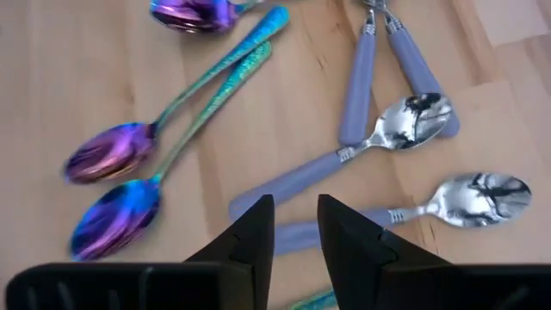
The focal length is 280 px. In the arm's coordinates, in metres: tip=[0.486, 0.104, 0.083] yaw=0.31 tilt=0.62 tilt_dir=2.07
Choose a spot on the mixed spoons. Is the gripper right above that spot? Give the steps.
Mixed spoons: at (392, 129)
Where the gripper would land: (306, 214)
Error right in the image ≈ 0.060 m
Error up in the image ≈ 0.055 m
Image right, in the arm's axes = (cos(yaw), sin(yaw)) = (cos(0.31), sin(0.31)) = (0.952, 0.305)
Image up, in the arm's axes = (-sin(yaw), cos(yaw)) = (-0.305, 0.952)
Move = error right * image right + error up * image up = 0.060 * (0.952, 0.305) + 0.055 * (-0.305, 0.952) = (0.040, 0.071) m
New position = tip + move = (0.486, 0.104) + (0.040, 0.071) = (0.526, 0.175) m
Distance to move = sqrt(0.040^2 + 0.071^2) = 0.081 m
Lined up (within 0.02 m)? 0.081 >= 0.02, so no
